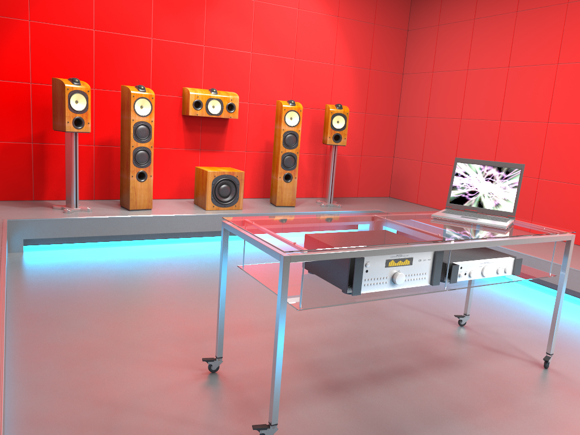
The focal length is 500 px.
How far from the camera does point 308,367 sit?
90.4 inches

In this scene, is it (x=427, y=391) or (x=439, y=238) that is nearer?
(x=439, y=238)

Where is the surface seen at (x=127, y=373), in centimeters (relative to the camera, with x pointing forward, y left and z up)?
(213, 69, -66)

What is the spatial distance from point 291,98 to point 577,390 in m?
3.97

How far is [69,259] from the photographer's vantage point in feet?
12.0

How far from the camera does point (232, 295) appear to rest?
315 centimetres

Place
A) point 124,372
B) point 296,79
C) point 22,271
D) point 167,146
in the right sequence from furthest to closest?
point 296,79 > point 167,146 > point 22,271 > point 124,372

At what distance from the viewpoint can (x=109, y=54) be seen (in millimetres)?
4459

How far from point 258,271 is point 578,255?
295cm

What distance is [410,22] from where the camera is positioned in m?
5.91

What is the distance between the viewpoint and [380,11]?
5725 mm

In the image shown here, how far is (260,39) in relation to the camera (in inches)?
201

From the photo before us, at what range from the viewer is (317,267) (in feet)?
6.63

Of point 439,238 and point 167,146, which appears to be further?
point 167,146

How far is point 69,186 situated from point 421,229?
10.1ft

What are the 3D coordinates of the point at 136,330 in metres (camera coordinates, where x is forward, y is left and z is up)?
(2.55, 0.78, -0.57)

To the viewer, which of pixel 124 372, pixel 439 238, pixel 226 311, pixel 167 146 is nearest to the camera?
pixel 439 238

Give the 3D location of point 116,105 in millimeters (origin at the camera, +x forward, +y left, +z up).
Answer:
(4578, 1577, 1025)

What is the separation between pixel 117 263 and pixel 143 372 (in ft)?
5.36

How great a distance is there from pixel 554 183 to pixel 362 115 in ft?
7.47

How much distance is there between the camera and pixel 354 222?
2.16 m

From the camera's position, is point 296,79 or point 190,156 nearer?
point 190,156

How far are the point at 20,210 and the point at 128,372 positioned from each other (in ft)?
7.97
